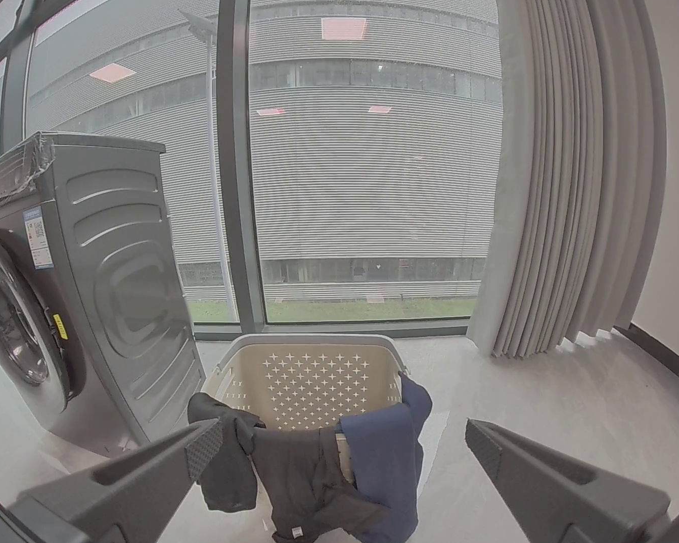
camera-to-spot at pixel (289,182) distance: 104.0 centimetres
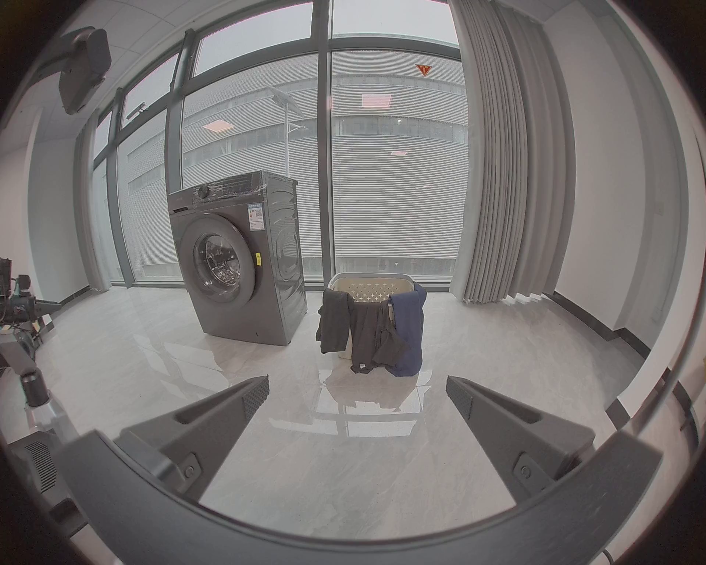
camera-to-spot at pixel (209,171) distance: 126.9 centimetres
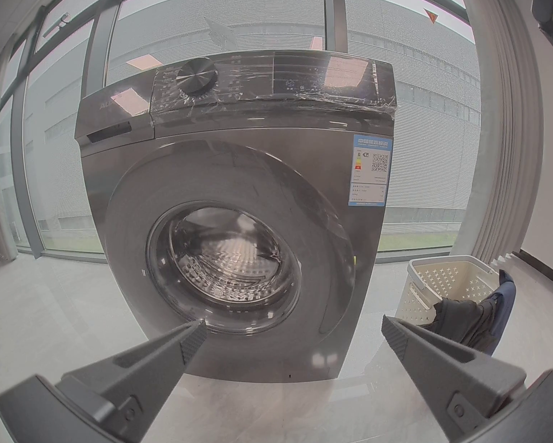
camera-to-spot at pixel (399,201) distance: 107.8 centimetres
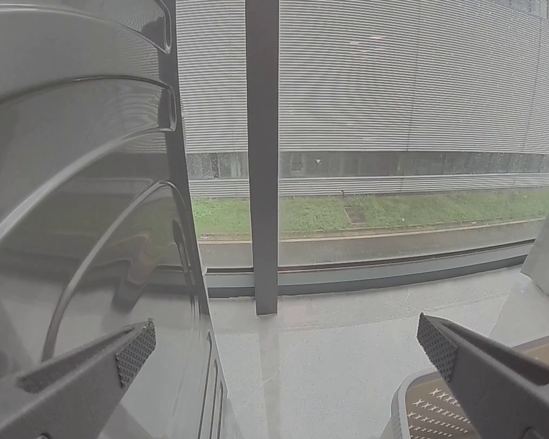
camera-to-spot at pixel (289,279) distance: 91.5 centimetres
